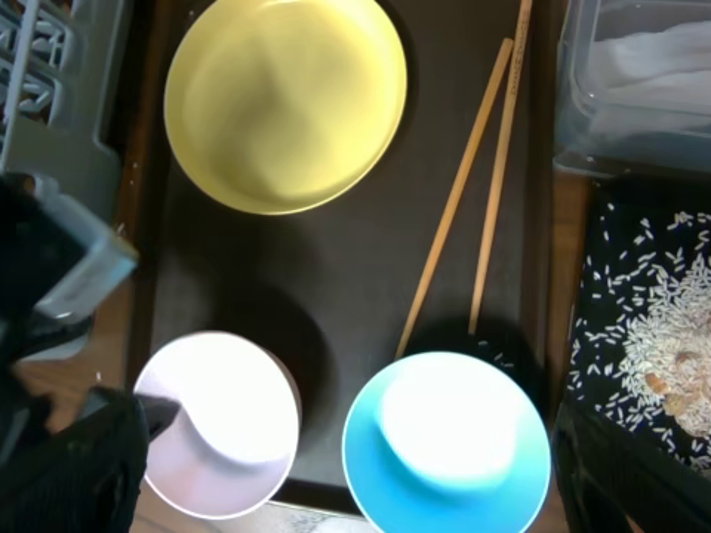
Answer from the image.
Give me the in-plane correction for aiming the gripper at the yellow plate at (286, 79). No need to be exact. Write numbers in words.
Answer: Left five centimetres, up five centimetres.
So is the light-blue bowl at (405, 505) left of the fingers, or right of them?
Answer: Right.
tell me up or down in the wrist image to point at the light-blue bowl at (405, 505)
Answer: Down.
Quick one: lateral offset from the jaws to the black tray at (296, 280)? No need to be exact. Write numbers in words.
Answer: Left four centimetres.
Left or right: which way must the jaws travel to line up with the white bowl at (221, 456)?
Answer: Left.
